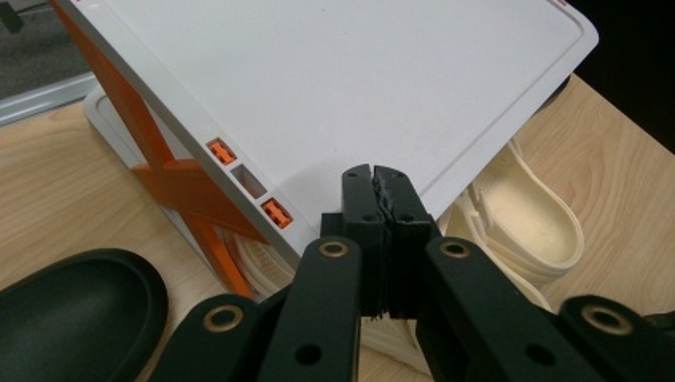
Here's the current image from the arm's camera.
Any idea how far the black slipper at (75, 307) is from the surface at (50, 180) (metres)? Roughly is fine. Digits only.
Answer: 0.11
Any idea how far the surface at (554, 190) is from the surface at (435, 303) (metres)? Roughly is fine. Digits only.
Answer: 0.38
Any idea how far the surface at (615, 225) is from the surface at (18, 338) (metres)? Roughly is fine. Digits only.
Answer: 0.52
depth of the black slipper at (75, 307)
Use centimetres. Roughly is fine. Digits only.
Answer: 20
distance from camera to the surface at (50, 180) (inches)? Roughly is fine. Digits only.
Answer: 10
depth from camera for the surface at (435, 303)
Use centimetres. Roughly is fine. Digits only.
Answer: 8
